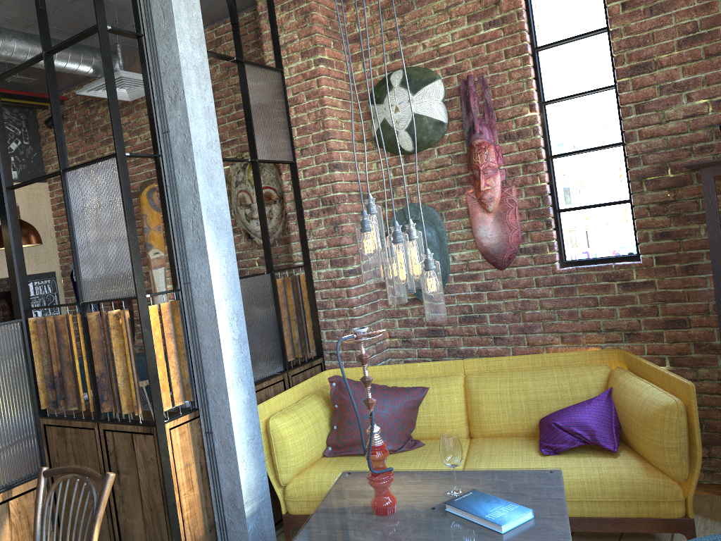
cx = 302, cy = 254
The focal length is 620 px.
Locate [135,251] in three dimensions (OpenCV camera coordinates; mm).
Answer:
(-762, -12, 2847)

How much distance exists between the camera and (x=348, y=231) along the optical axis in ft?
12.6

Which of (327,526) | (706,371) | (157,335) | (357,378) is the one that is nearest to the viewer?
(327,526)

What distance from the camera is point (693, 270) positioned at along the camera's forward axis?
311cm

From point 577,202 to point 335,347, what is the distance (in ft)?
5.46

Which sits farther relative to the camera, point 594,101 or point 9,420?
point 594,101

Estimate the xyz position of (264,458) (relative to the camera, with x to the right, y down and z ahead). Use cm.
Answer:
(-18, 102, 309)

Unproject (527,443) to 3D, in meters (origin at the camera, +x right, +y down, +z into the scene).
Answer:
(1.17, 0.97, 3.20)

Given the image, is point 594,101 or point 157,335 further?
point 594,101

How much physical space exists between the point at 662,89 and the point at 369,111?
1662 millimetres

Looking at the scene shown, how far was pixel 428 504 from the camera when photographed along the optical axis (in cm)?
237

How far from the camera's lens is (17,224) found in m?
3.41

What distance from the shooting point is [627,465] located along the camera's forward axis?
2.73 metres

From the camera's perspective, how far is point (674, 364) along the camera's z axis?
3.19m

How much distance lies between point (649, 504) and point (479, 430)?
0.92m

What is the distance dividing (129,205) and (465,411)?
2.12 meters

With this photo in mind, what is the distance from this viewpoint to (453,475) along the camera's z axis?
243 cm

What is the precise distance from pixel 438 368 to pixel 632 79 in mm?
1857

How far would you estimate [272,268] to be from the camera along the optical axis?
12.0 ft

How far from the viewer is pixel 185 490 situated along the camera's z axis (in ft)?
9.69

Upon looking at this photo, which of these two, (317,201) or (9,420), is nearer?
(9,420)

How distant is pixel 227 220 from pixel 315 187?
1.01 metres

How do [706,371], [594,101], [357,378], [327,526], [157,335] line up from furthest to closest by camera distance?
[357,378] > [594,101] > [706,371] > [157,335] > [327,526]
